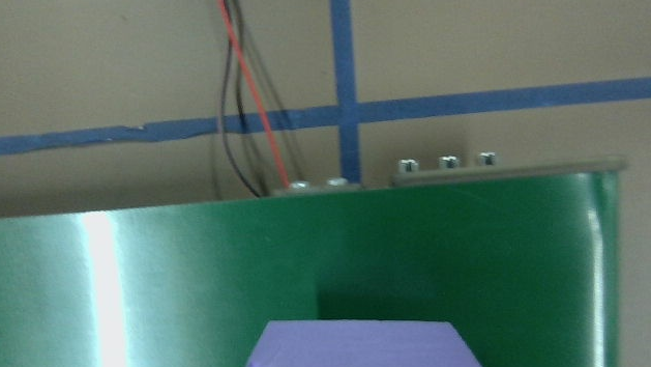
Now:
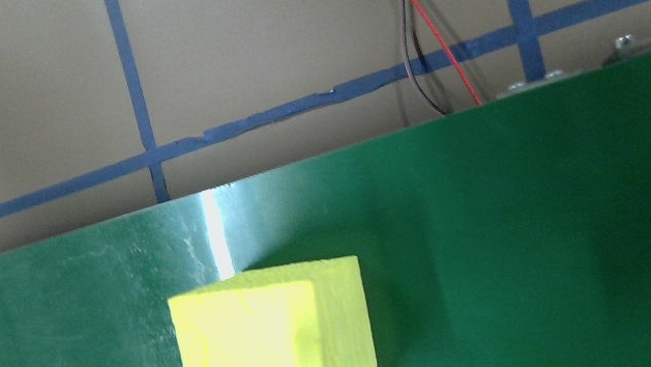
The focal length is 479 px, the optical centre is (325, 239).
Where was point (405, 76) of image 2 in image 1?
[221, 131]
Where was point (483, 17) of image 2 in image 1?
[309, 89]
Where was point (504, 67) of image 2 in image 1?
[321, 147]
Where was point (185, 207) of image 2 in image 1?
out of view
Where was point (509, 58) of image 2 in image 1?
[328, 138]
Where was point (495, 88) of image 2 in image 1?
[308, 167]
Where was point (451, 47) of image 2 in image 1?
[272, 112]
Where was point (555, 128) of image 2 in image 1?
[322, 240]
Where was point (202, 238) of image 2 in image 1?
out of view
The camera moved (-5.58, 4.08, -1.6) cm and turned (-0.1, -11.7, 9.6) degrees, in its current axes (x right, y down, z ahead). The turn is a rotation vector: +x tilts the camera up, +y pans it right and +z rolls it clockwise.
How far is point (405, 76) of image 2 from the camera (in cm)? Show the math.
Match in image 1: (221, 131)
Lens distortion: small
Without the rotation = (221, 131) rotated by (0.1, 11.7, -9.6) degrees = (304, 143)
Parallax in x = 304 - 405 = -101 px
Pixels from centre = 304 - 325 = -21 px
Depth = (focal length * move right - pixels from centre * move ahead) / parallax = (479 * (-5.58) - (-21) * (-1.6)) / (-101) = (-2672.82 - 33.6) / (-101) = -2706.42 / (-101) = 26.8 cm
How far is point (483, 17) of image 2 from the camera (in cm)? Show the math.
Match in image 1: (309, 89)
Lens distortion: small
Without the rotation = (309, 89) rotated by (0.1, 11.7, -9.6) degrees = (382, 83)
Parallax in x = 382 - 483 = -101 px
Pixels from centre = 382 - 325 = 57 px
Depth = (focal length * move right - pixels from centre * move ahead) / parallax = (479 * (-5.58) - 57 * (-1.6)) / (-101) = (-2672.82 - (-91.2)) / (-101) = -2581.62 / (-101) = 25.6 cm
